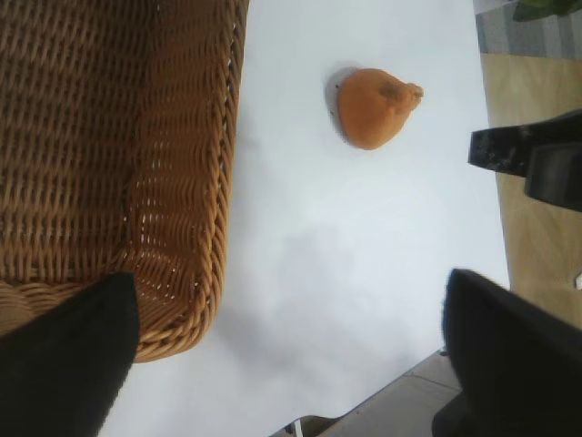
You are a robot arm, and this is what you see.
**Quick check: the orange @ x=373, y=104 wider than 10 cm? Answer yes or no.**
no

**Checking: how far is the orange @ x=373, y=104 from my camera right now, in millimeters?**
about 453 mm

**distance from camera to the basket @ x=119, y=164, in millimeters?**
about 306 mm

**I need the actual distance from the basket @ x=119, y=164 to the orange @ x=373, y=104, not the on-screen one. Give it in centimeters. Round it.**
about 25 cm

